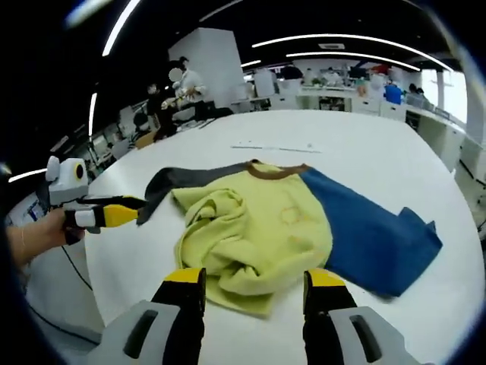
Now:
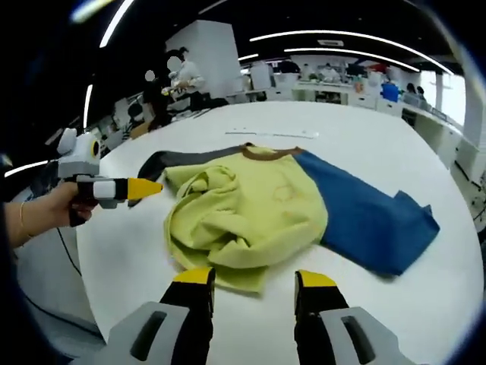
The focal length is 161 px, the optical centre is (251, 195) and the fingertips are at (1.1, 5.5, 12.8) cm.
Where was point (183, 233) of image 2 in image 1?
[194, 260]
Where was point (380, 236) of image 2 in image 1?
[383, 256]
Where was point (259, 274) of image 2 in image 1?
[267, 299]
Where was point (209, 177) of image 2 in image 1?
[216, 204]
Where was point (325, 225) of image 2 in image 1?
[330, 249]
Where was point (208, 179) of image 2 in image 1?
[216, 206]
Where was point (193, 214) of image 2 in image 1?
[203, 239]
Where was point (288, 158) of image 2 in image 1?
[295, 177]
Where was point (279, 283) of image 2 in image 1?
[285, 305]
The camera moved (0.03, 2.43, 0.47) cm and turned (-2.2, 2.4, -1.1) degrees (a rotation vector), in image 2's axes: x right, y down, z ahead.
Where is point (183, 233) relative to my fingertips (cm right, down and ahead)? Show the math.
Match in image 1: (194, 260)
Lens distortion: too large to triangulate
Estimated depth ≈ 15.8 cm
Right of the camera ≈ -7.2 cm
Down from the camera ≈ 4.1 cm
Offset = (right, down, depth) − fingertips = (-7.2, 4.1, 15.8) − (1.1, 5.5, 12.8) = (-8.3, -1.4, 3.0) cm
If I closed now, would that point be between the fingertips? no
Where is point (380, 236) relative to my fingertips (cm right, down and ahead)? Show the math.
Match in image 1: (383, 256)
Lens distortion: too large to triangulate
Estimated depth ≈ 13.6 cm
Right of the camera ≈ 14.8 cm
Down from the camera ≈ 4.6 cm
Offset = (right, down, depth) − fingertips = (14.8, 4.6, 13.6) − (1.1, 5.5, 12.8) = (13.7, -0.9, 0.8) cm
If I closed now, would that point be between the fingertips? no
